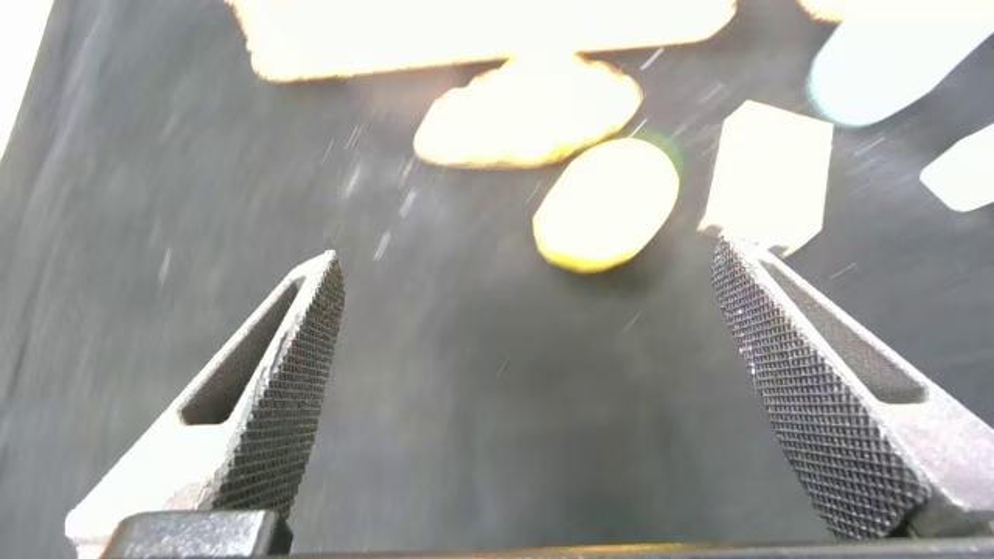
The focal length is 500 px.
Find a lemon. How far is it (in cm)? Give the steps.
Pixel: (608, 202)
Opposite edges: (564, 172), (648, 241)
Size in the image = √((648 - 564)² + (241 - 172)²) = 109 px
Real size ≈ 6.4 cm
Distance = focal length · real size / size in the image = 500 · 6.4 / 109 = 29.4 cm
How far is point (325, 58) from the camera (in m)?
0.385
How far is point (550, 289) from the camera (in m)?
0.315
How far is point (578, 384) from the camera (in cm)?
28.6
